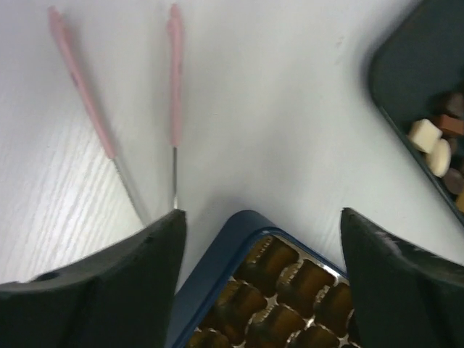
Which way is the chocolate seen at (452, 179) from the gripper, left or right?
Right
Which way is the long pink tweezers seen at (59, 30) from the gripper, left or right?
Left
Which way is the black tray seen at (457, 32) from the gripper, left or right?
Right
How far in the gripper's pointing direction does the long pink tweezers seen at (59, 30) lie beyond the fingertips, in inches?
About 5.1 in
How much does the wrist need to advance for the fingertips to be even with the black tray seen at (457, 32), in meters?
About 0.253 m
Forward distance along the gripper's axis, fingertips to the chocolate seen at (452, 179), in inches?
About 5.1 in
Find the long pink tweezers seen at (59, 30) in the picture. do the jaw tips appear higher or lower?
Lower
